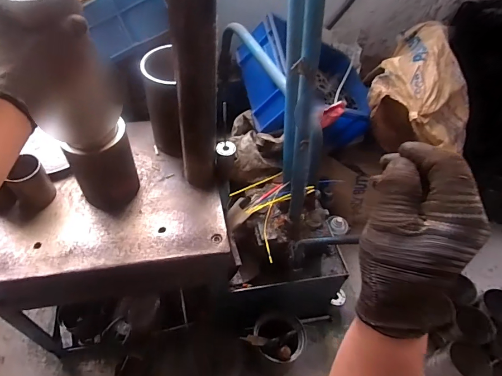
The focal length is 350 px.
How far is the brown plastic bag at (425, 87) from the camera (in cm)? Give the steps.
Opposite edges: (432, 21), (432, 145)
Physical size ≈ 33.5 cm
Apparent size = 145 - 21 = 124 px
Distance = focal length · physical size / apparent size = 350 · 33.5 / 124 = 94.6 cm
